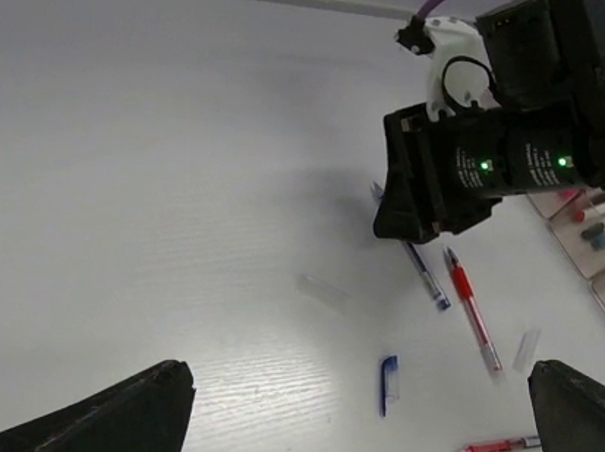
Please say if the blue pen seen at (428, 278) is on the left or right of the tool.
Right.
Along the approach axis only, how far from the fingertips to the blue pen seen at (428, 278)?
25.5 cm.
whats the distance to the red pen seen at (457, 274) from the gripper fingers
37.7 cm.
